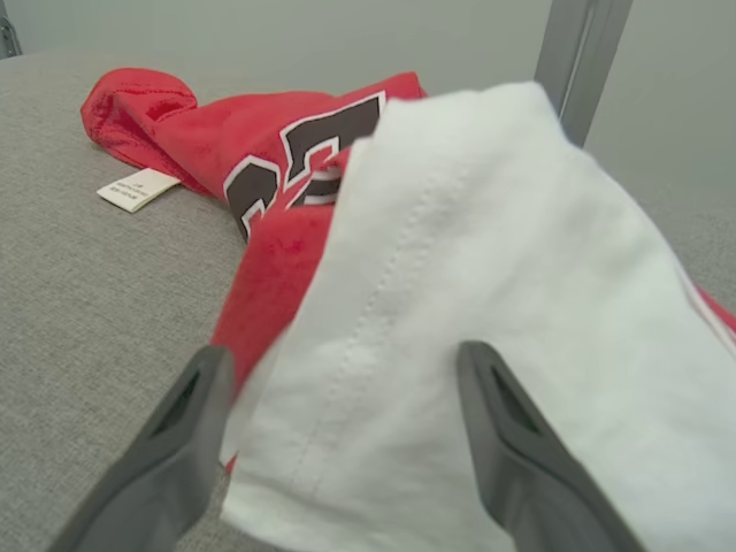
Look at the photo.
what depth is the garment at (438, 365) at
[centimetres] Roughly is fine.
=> 11 cm
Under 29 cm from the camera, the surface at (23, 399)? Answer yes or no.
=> yes
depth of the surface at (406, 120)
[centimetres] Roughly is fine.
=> 11 cm
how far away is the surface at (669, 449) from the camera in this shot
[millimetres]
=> 112 mm
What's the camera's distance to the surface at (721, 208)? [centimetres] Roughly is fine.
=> 32 cm
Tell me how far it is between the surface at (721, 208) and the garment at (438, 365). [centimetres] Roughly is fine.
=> 28 cm
